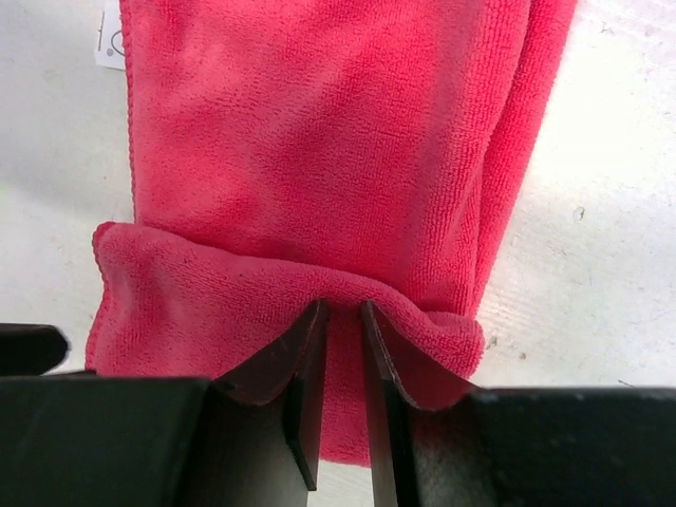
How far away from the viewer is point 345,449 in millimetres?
166

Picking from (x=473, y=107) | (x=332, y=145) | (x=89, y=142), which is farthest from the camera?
(x=89, y=142)

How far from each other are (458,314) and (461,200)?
0.044 meters

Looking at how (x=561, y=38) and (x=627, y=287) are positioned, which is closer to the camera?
(x=561, y=38)

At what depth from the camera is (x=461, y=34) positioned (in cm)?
12.9

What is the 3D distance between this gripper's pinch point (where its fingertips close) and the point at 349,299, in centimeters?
0.5

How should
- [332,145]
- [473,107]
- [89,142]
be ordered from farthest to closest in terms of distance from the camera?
1. [89,142]
2. [332,145]
3. [473,107]

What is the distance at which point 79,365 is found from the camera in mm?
213

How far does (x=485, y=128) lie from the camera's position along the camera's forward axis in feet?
0.433

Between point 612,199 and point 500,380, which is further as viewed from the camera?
point 500,380

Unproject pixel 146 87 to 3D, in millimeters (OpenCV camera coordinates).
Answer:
(-75, -65, 155)

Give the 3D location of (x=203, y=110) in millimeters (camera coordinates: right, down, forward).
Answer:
(-53, -55, 152)

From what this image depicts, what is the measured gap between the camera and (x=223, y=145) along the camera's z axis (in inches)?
6.12

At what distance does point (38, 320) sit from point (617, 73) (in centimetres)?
27.9

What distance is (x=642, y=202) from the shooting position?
15.9 centimetres

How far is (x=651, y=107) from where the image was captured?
0.149 meters

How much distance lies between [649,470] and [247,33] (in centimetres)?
15.9

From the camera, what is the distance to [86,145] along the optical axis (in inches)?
7.01

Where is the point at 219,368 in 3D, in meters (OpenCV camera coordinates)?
(-0.049, 0.042, 0.160)

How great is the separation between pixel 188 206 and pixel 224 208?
15 millimetres

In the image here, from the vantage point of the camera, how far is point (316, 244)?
162 millimetres

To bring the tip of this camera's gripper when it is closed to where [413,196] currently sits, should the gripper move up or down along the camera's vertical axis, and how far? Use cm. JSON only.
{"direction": "up", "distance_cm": 4.0}

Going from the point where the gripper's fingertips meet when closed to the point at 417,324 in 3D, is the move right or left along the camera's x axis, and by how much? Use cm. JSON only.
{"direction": "right", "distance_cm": 2.6}

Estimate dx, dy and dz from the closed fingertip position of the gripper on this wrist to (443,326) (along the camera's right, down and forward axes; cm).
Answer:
(3.6, 0.6, 0.0)

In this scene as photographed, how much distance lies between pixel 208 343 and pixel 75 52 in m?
0.130

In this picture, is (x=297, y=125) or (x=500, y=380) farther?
(x=500, y=380)

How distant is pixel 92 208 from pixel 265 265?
9.6cm
